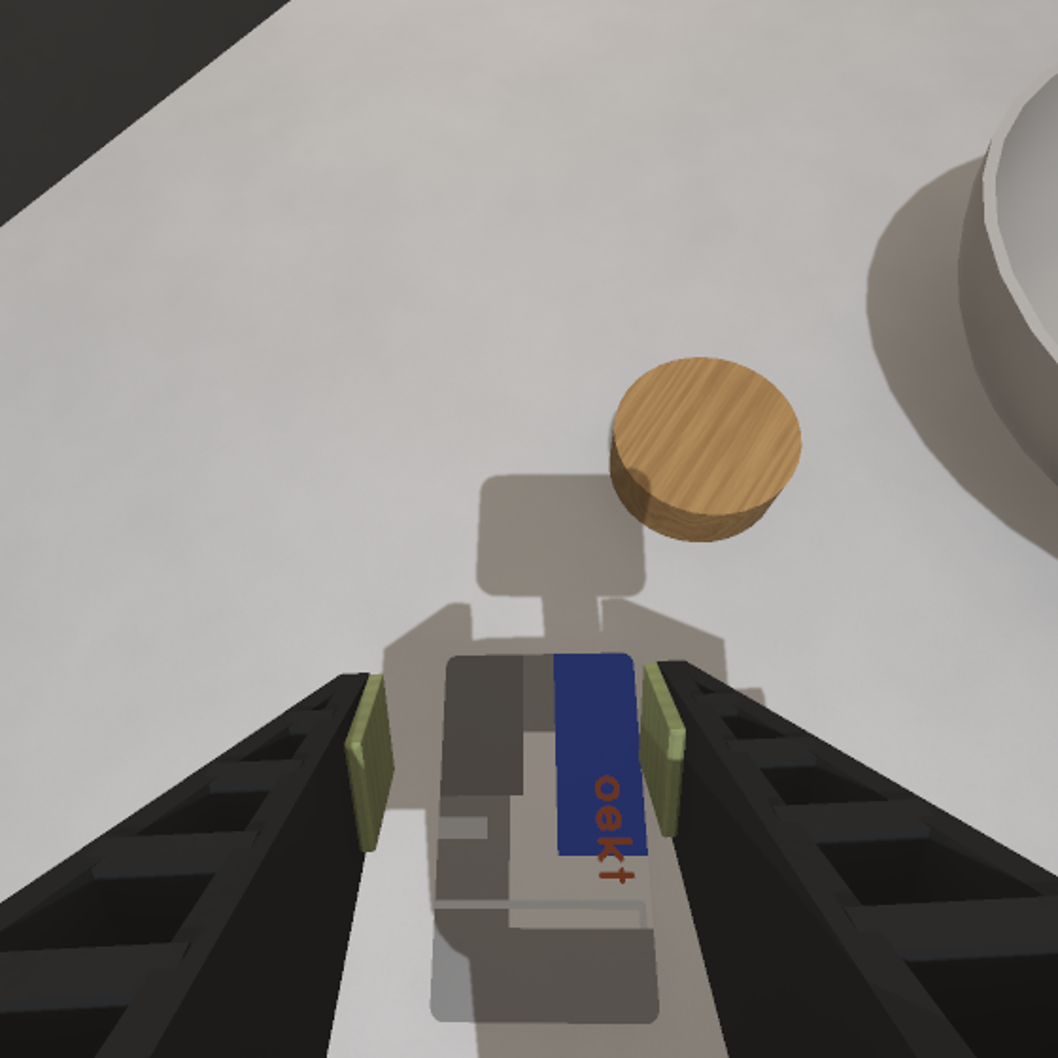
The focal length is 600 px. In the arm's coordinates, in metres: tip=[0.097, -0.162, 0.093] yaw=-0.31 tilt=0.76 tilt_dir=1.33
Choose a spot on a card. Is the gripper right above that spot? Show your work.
Card: pixel (543, 845)
Spot straight below the gripper: (536, 749)
Offset right in the picture ≈ 0.000 m
Offset up in the picture ≈ -0.024 m
Picture right, in the arm's axes = (cos(yaw), sin(yaw)) = (cos(-0.31), sin(-0.31)) = (0.952, -0.305)
Picture up, in the arm's axes = (-sin(yaw), cos(yaw)) = (0.305, 0.952)
Move = offset right · picture right + offset up · picture up = 0.000 · (0.952, -0.305) + (-0.024) · (0.305, 0.952) = (-0.007, -0.023) m
Goal = tip + move = (0.097, -0.162) + (-0.007, -0.023) = (0.090, -0.185) m
Distance to move = √((-0.007)² + (-0.023)²) = 0.024 m
Lined up (within 0.02 m)? 0.024 ≥ 0.02, so no
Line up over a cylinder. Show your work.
Cylinder: pixel (701, 448)
Spot straight below the gripper: (536, 749)
Offset right in the picture ≈ 0.052 m
Offset up in the picture ≈ 0.079 m
Picture right, in the arm's axes = (cos(yaw), sin(yaw)) = (cos(-0.31), sin(-0.31)) = (0.952, -0.305)
Picture up, in the arm's axes = (-sin(yaw), cos(yaw)) = (0.305, 0.952)
Move = offset right · picture right + offset up · picture up = 0.052 · (0.952, -0.305) + 0.079 · (0.305, 0.952) = (0.074, 0.059) m
Goal = tip + move = (0.097, -0.162) + (0.074, 0.059) = (0.171, -0.103) m
Distance to move = √(0.074² + 0.059²) = 0.095 m
Lined up before the move (within 0.02 m)? 0.095 ≥ 0.02, so no
